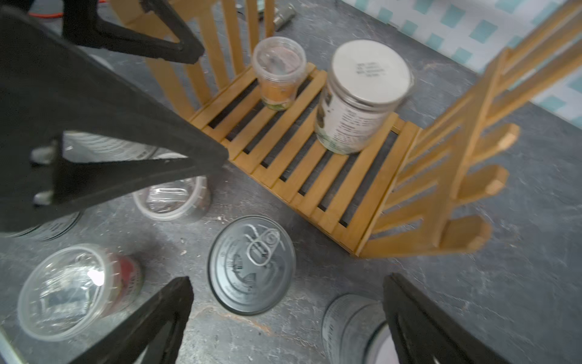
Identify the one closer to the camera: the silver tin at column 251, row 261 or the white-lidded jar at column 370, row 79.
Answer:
silver tin
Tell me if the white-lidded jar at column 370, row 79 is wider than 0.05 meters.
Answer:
Yes.
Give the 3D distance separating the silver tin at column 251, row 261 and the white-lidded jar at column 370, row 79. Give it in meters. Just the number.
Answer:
0.203
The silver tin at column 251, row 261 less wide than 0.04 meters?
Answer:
No.
